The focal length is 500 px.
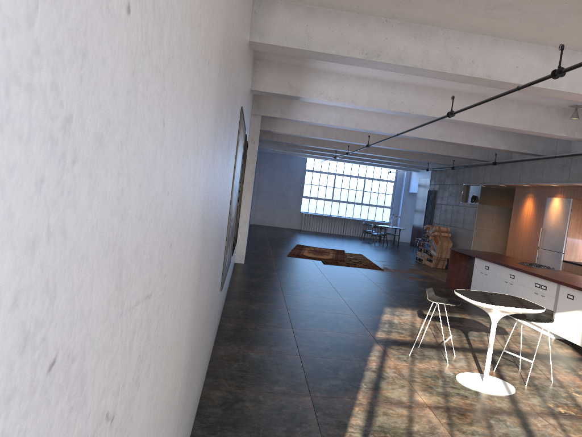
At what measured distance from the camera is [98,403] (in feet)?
3.16

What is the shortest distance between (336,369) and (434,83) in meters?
5.51

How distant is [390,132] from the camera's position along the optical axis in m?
11.9

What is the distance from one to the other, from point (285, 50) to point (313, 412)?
4.08 m

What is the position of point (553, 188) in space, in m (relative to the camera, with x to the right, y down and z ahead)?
(5.77, -0.99, 12.05)

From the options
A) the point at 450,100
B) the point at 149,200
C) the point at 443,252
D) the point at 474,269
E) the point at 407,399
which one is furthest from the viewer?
the point at 443,252

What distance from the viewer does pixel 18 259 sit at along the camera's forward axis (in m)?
0.55

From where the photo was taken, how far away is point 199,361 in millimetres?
3625

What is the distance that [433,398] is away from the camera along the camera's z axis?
4892 millimetres

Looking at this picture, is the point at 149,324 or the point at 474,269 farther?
the point at 474,269

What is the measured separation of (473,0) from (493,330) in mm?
3446

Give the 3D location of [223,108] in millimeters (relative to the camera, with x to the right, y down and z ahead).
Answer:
(-560, -763, 3173)

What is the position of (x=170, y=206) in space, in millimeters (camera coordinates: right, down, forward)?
(-435, -69, 1538)

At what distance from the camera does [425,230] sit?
17.0 meters

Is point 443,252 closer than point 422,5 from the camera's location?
No

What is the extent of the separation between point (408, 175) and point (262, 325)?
19541mm

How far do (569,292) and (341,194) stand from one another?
1793cm

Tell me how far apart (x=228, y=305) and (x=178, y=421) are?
501 cm

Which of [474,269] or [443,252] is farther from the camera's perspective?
[443,252]

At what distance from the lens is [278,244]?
55.8 feet

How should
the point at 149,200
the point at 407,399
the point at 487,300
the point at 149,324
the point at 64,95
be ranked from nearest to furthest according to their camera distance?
1. the point at 64,95
2. the point at 149,200
3. the point at 149,324
4. the point at 407,399
5. the point at 487,300

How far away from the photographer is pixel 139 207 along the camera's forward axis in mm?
1119

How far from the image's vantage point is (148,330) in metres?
1.41
